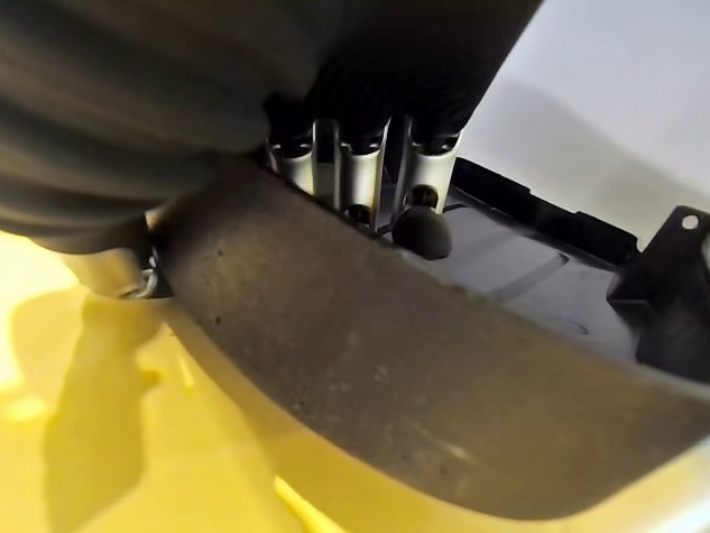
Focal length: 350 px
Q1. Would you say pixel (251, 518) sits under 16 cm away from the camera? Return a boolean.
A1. true

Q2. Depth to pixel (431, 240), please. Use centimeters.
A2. Roughly 11.6 cm from the viewpoint.

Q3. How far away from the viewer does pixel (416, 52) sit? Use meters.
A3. It's roughly 0.073 m from the lens.

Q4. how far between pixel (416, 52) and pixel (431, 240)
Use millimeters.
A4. Roughly 56 mm.

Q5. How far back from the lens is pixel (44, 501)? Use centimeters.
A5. 9.8 cm or so.

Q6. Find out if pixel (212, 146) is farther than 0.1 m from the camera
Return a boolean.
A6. false

